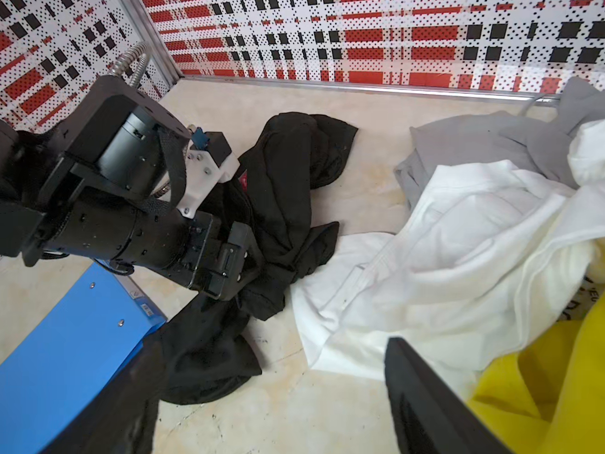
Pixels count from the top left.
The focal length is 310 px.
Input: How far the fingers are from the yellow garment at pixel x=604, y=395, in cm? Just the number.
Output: 20.7
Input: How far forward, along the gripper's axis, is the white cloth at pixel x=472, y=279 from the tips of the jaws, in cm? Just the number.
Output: 9.3
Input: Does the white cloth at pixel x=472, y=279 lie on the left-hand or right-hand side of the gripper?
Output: right
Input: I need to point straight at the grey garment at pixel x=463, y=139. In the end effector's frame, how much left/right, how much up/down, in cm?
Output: right by 24.9; down by 4.7
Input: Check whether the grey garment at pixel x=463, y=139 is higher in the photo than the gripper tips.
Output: yes
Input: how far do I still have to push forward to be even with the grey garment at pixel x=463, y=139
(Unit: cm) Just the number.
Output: 32.4
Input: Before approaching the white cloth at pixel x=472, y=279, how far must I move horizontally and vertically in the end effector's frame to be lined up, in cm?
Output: right by 13.1; down by 5.7
